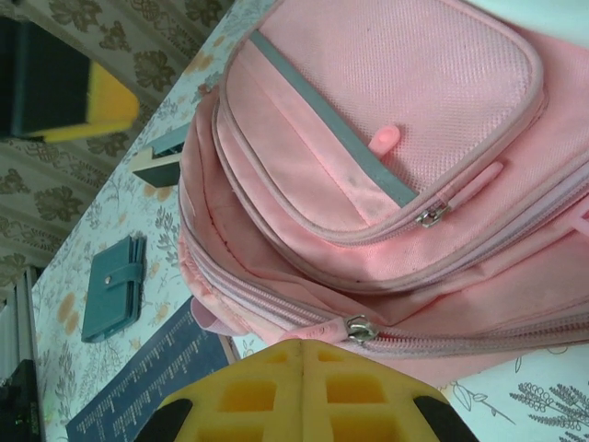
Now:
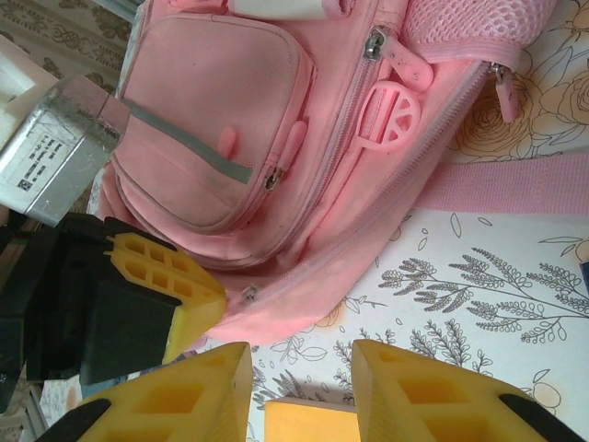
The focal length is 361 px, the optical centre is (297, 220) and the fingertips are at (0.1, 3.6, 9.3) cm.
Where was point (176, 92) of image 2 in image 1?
[330, 51]
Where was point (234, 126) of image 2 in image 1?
[401, 127]
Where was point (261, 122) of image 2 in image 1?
[446, 140]
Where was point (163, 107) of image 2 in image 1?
[305, 61]
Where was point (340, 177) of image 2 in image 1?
[521, 250]
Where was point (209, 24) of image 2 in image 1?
out of view
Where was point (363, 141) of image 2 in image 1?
[583, 224]
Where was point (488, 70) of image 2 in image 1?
out of view
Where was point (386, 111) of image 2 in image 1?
out of view
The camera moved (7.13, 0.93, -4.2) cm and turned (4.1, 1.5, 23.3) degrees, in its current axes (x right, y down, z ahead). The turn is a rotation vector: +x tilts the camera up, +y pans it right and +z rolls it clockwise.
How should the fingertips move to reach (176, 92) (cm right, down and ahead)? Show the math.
Same point in image 1: (330, 51)
Lens distortion: small
Corrected for the turn = (330, 51) rotated by (-4.1, -1.5, -23.3) degrees = (258, 83)
Shift in x = 258 - 176 = 82 px
Pixels from centre = 258 - 297 = -39 px
Depth = (focal length * move right - pixels from centre * move ahead) / shift = (361 * 7.13 - (-39) * (-4.2)) / 82 = (2573.93 - 163.8) / 82 = 2410.13 / 82 = 29.4 cm
Right of the camera = (x - centre x) * depth / focal length = (176 - 297) * 29.4 / 361 = -9.9 cm
Down from the camera = (y - centre y) * depth / focal length = (92 - 220) * 29.4 / 361 = -10.4 cm
Offset = (right, down, depth) - fingertips = (-9.9, -10.4, 29.4) - (0.1, 3.6, 9.3) = (-10.0, -14.0, 20.1) cm
Is that point where the fingertips would close? no
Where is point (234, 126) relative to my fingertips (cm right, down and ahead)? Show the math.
Same point in image 1: (401, 127)
Lens distortion: small
Corrected for the turn = (401, 127) rotated by (-4.1, -1.5, -23.3) degrees = (350, 123)
Shift in x = 350 - 234 = 116 px
Pixels from centre = 350 - 297 = 53 px
Depth = (focal length * move right - pixels from centre * move ahead) / shift = (361 * 7.13 - 53 * (-4.2)) / 116 = (2573.93 - (-222.6)) / 116 = 2796.53 / 116 = 24.1 cm
Right of the camera = (x - centre x) * depth / focal length = (234 - 297) * 24.1 / 361 = -4.2 cm
Down from the camera = (y - centre y) * depth / focal length = (126 - 220) * 24.1 / 361 = -6.3 cm
Offset = (right, down, depth) - fingertips = (-4.2, -6.3, 24.1) - (0.1, 3.6, 9.3) = (-4.3, -9.9, 14.8) cm
Is that point where the fingertips would close? no
